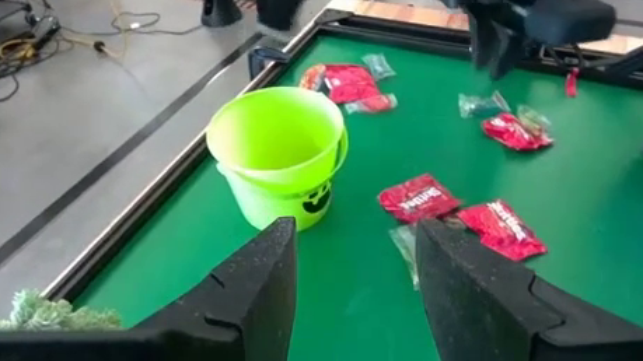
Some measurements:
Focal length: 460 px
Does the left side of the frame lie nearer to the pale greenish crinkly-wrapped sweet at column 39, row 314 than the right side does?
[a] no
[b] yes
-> b
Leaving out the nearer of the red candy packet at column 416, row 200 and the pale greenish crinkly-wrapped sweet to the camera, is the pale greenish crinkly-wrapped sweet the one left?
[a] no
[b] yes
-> a
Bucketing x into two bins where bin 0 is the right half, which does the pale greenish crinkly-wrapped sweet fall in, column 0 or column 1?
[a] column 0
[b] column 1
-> b
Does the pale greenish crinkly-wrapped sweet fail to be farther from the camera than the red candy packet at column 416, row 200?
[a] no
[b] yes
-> b
